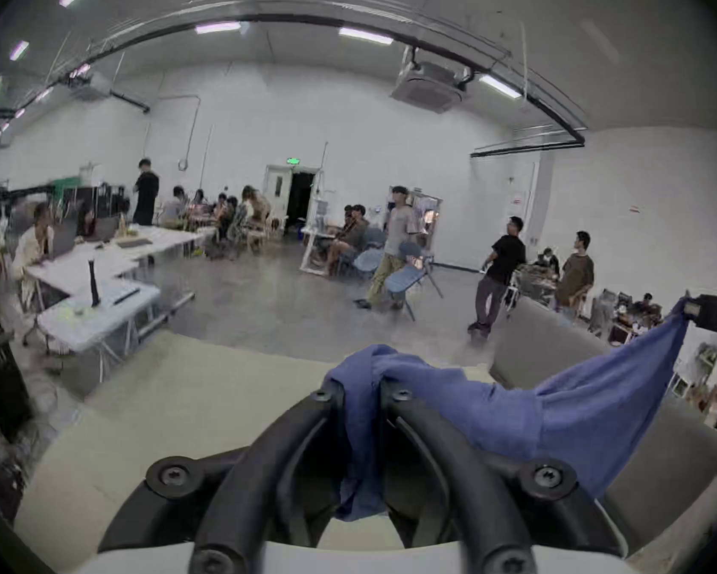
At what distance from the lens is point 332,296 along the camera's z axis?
11.614 feet

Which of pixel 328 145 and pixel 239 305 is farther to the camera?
pixel 328 145

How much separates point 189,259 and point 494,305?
5.05 meters

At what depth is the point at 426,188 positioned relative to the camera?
261.56 inches

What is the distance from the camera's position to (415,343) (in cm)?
266.1

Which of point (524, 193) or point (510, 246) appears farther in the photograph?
point (524, 193)

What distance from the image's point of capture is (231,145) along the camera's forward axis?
5.45m

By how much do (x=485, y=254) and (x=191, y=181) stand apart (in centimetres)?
965.2

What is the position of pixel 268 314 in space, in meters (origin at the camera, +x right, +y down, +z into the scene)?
(-1.010, 0.311, 2.601)

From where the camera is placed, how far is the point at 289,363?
115.1 centimetres

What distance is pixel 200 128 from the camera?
506.4cm

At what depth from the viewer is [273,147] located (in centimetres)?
569.3

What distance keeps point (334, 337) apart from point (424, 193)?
5.79 m

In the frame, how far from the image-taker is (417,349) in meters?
2.53

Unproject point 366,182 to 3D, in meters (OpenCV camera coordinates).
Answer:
(0.223, -2.928, 6.380)

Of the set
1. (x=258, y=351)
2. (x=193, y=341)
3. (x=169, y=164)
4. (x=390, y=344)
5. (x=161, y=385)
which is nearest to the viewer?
(x=161, y=385)

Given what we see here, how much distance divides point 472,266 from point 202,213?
25.877ft

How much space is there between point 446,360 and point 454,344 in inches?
17.98

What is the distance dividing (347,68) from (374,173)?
3.35 m

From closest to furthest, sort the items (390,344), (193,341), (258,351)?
(193,341)
(258,351)
(390,344)

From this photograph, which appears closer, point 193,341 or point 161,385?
point 161,385

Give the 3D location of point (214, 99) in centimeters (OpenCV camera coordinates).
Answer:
(-425.1, -541.0, 482.2)

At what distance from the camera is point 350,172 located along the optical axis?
623.1 cm
